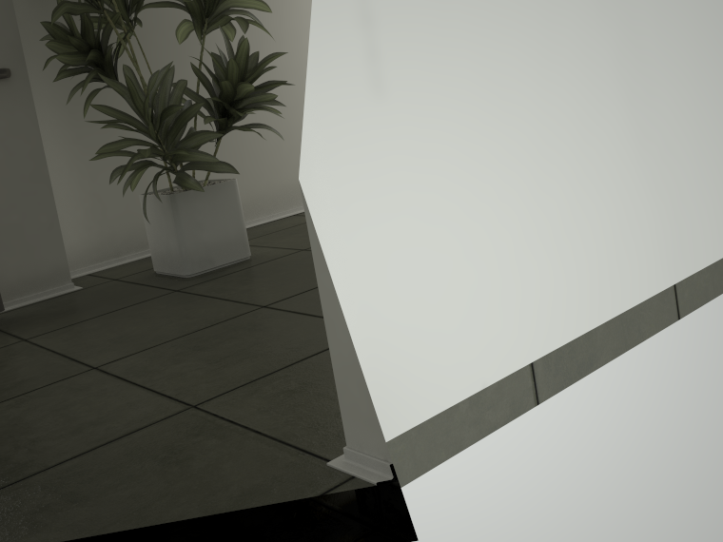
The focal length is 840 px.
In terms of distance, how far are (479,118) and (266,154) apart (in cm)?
296

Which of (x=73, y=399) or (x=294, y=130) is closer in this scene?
(x=73, y=399)

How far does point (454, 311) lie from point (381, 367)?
0.22 m

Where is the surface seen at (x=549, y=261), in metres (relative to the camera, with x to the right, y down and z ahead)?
(0.43, -0.02, 1.94)

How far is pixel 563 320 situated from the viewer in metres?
1.98

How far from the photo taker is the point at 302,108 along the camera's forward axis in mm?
4731

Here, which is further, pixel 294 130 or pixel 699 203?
pixel 294 130

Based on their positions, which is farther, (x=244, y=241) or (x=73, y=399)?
(x=244, y=241)

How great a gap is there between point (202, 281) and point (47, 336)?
2.12 ft

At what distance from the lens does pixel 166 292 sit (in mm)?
3304

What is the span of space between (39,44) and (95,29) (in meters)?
0.28

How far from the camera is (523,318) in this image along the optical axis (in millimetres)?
1889

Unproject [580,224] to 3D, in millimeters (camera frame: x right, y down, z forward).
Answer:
(524, -110, 2006)

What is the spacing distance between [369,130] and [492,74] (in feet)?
1.23

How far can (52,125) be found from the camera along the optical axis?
12.6ft

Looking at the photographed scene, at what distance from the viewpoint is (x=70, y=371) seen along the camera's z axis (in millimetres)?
2480

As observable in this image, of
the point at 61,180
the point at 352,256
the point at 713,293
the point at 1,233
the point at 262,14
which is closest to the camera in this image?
the point at 352,256

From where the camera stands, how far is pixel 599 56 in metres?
2.02

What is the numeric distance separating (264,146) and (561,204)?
287 cm

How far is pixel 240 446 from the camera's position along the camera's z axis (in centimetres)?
175

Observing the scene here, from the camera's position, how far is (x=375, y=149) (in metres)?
1.58

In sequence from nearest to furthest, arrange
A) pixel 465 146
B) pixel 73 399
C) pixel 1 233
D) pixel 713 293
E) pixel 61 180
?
pixel 465 146, pixel 73 399, pixel 713 293, pixel 1 233, pixel 61 180

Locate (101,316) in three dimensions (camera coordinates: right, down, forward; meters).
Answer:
(-0.94, 0.16, 3.10)
